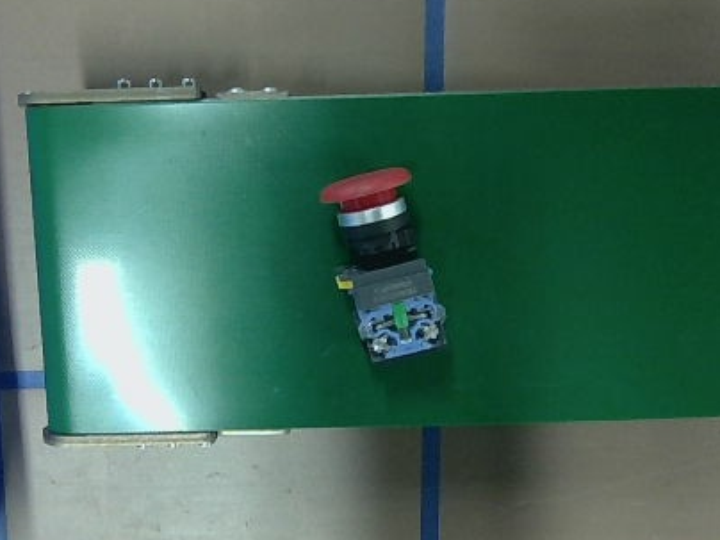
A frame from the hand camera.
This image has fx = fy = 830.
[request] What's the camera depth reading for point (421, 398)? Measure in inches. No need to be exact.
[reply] 15 in.
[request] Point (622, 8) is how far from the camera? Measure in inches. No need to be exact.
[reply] 17 in.
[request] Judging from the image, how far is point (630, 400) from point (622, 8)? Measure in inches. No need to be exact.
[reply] 8 in.
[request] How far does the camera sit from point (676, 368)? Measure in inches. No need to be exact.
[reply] 15 in.
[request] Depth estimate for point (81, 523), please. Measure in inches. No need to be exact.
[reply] 18 in.
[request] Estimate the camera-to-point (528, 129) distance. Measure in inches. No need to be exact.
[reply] 15 in.
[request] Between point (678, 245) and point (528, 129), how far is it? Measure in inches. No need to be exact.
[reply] 3 in.
